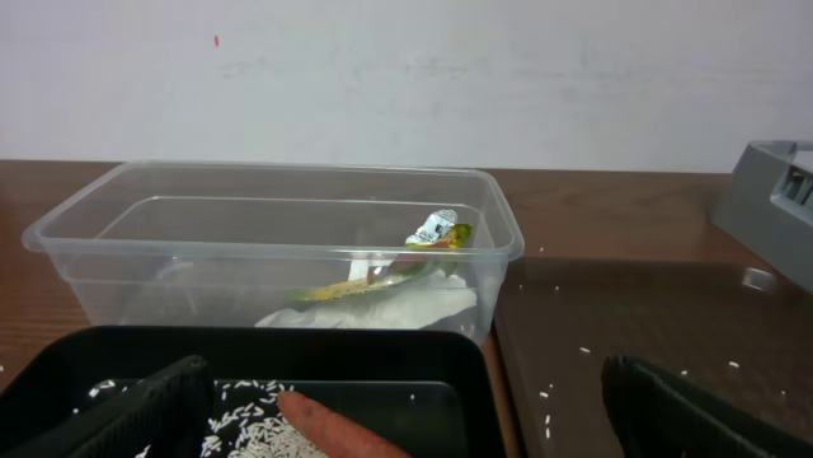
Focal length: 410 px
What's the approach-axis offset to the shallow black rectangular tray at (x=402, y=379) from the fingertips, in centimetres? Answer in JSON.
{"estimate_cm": 14.1}
